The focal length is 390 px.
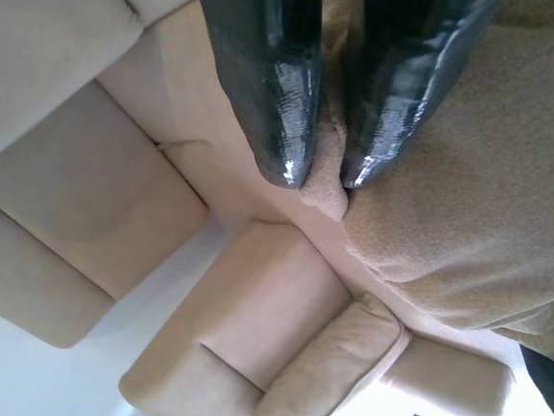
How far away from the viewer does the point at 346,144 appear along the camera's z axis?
0.260 ft

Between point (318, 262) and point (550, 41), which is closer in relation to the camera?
point (550, 41)

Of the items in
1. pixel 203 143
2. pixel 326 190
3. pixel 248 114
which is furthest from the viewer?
pixel 203 143

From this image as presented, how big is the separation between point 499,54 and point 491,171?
1.03 inches

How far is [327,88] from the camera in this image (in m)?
0.073

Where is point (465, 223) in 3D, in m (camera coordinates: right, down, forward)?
(0.048, 0.004, 0.098)

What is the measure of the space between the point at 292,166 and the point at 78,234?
99.2cm

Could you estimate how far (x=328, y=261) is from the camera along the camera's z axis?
962 mm

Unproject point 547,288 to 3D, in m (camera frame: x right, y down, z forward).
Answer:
(0.079, 0.023, 0.113)

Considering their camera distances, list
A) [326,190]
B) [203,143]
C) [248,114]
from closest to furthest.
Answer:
[248,114] → [326,190] → [203,143]

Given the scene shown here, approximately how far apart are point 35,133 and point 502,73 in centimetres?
101.9

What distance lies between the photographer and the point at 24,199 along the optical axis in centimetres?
87.3

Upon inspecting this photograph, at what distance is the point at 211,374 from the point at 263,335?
14.2 cm

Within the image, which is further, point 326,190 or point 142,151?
point 142,151

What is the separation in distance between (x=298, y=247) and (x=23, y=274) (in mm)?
627

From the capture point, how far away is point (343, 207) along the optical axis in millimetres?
102

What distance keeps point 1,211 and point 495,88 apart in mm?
999

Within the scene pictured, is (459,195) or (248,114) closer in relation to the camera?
(248,114)

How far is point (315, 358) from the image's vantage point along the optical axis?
0.943 meters

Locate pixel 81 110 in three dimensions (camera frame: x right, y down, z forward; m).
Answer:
(-0.465, -0.233, 0.942)

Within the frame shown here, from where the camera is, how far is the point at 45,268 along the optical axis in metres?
0.920

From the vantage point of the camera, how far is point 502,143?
0.087m

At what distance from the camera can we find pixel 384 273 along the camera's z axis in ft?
0.391
